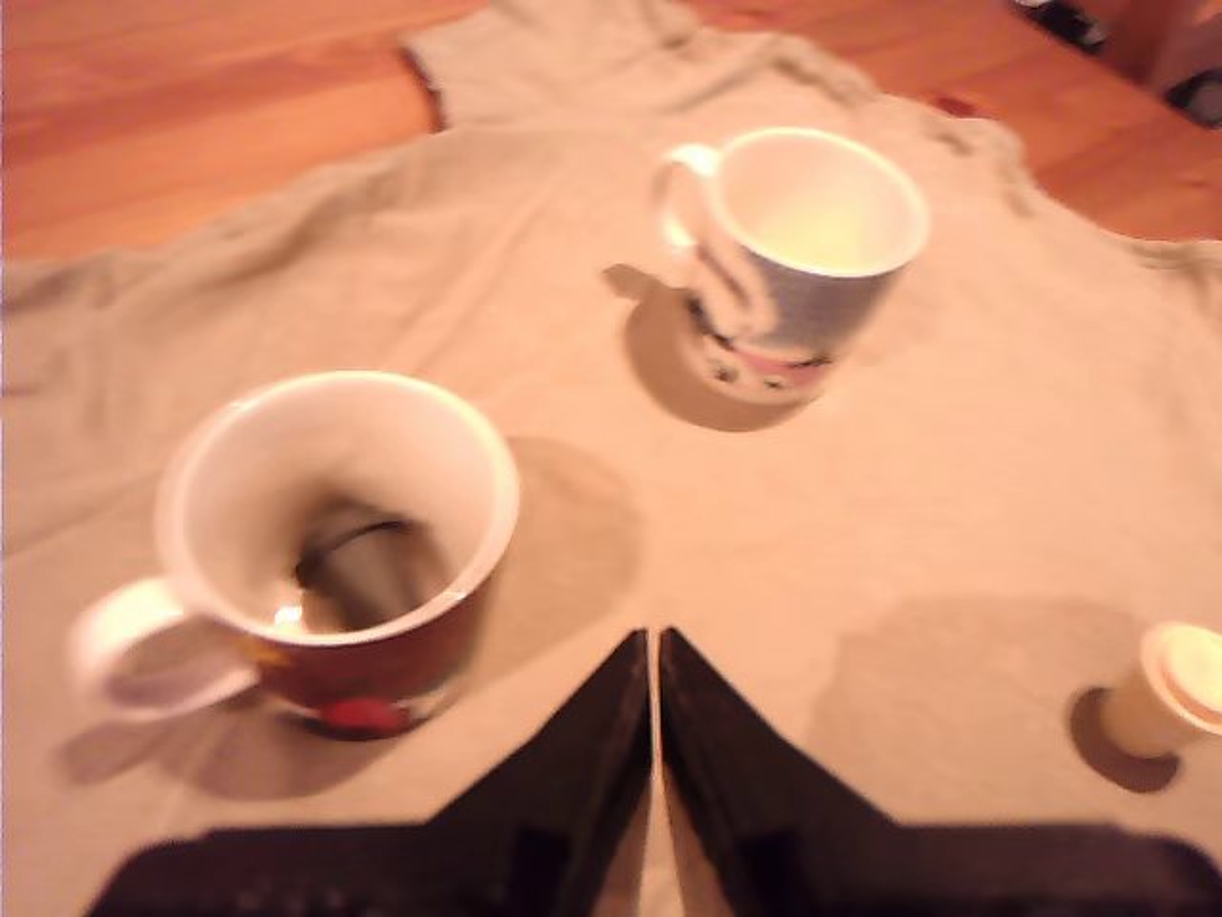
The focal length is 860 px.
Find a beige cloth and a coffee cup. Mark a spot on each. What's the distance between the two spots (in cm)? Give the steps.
Beige cloth: pixel (919, 558), depth: about 32.2 cm
Coffee cup: pixel (804, 224), depth: about 35.8 cm
Offset in the image plane: about 13.9 cm
Depth offset = 35.8 - 32.2 = 3.6 cm
Distance = sqrt(offset in the image plane^2 + depth offset^2) = sqrt(13.9^2 + 3.6^2) = 14.4 cm
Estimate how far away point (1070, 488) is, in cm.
35.4
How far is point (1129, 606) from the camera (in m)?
0.323
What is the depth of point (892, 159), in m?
0.475
